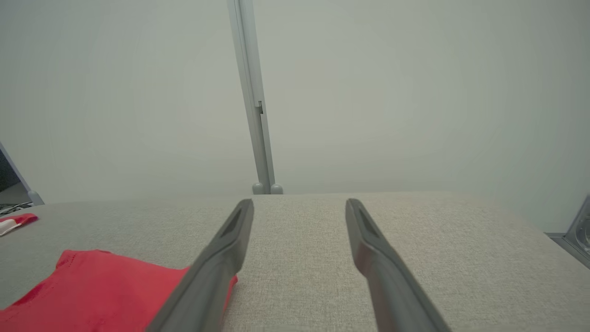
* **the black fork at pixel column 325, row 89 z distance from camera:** not found
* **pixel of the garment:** column 102, row 286
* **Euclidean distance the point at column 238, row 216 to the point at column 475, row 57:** 27.7 in
